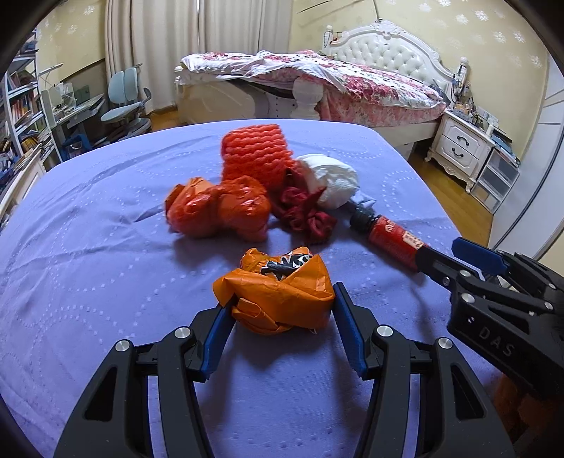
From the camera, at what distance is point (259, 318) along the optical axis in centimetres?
9.5

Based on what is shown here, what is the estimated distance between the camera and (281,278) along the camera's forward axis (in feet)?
0.35

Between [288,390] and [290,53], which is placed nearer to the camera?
[288,390]

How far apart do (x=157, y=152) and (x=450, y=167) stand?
6.825 feet

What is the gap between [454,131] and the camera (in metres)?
1.21

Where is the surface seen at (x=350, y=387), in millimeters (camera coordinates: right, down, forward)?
(39, 86, 98)

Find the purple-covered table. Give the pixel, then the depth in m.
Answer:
(106, 229), 0.161 m

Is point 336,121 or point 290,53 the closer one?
point 336,121

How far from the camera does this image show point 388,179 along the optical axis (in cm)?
22.9

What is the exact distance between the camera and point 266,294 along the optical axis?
96 mm

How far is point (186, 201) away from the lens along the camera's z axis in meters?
0.14

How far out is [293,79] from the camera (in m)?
0.50

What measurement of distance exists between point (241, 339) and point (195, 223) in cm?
8.3

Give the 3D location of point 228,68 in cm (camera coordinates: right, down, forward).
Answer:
(-25.0, -76.7, 73.4)

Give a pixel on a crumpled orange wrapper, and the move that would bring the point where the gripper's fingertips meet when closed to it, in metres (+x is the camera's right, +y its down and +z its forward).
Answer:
[279,292], offset (-0.002, -0.010, -0.034)

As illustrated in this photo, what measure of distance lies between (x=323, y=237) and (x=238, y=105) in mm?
949

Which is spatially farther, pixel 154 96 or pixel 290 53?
pixel 290 53

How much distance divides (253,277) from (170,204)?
0.12 metres

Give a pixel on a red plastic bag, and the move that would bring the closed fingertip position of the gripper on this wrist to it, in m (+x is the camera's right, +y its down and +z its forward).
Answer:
(219, 211), offset (-0.043, -0.052, 0.009)

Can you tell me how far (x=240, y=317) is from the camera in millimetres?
97

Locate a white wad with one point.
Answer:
(331,183)
